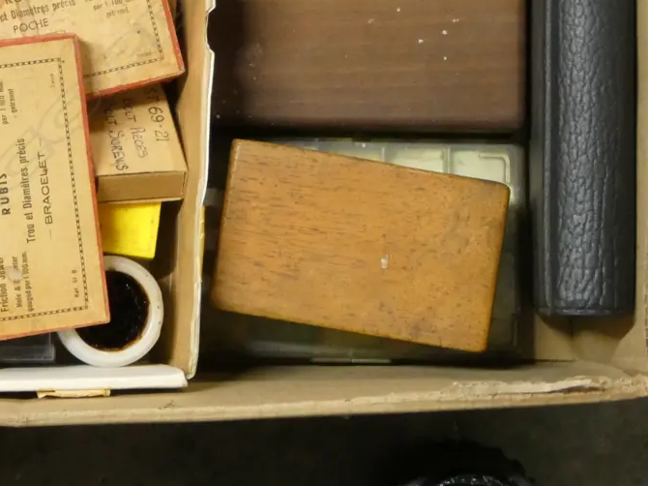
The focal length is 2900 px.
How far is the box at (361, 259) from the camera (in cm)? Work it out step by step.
Edges: (219, 223), (498, 269)
Physical size: about 12.4 cm
Size in the image = sqrt((498 - 219)^2 + (269 - 223)^2) = 283 px
Distance from the camera = focal length * physical size / size in the image = 2900 * 12.4 / 283 = 127.1 cm
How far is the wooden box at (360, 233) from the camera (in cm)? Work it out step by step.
Edges: (220, 222), (498, 270)
Physical size: about 12.4 cm
Size in the image = sqrt((498 - 220)^2 + (270 - 222)^2) = 282 px
Distance from the camera = focal length * physical size / size in the image = 2900 * 12.4 / 282 = 127.5 cm
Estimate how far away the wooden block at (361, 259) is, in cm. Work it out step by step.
Edges: (220, 220), (499, 269)
Physical size: about 12.5 cm
Size in the image = sqrt((499 - 220)^2 + (269 - 220)^2) = 283 px
Distance from the camera = focal length * physical size / size in the image = 2900 * 12.5 / 283 = 128.1 cm
